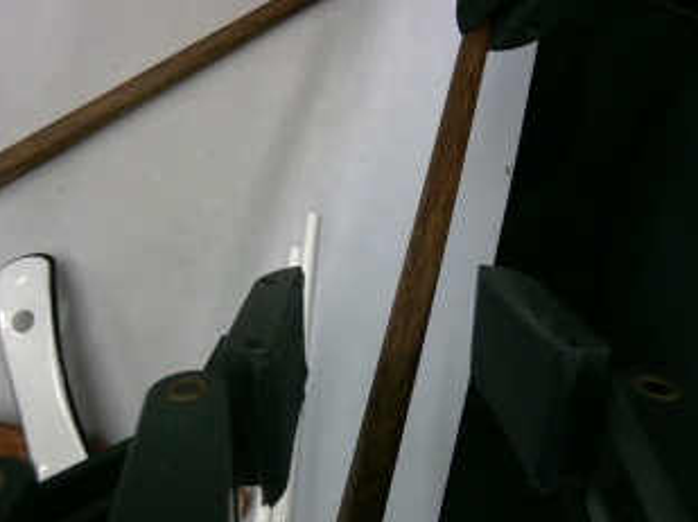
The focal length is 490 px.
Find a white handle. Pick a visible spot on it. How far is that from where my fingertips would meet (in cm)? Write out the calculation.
Where the fingertips would meet: pixel (391, 304), depth ~ 11.4 cm
White handle: pixel (37, 337), depth ~ 13.4 cm
Ahead = object depth - fingertip depth = 13.4 - 11.4 = 2.0 cm
Right of the fingertips ~ -9.6 cm
Down from the fingertips ~ 1.1 cm
Straight-line distance = sqrt(ahead**2 + right**2 + down**2) = sqrt(2.0**2 + (-9.6)**2 + 1.1**2) = 9.9 cm
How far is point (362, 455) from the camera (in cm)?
8.4
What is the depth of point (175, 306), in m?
0.153
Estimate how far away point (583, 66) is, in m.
0.231
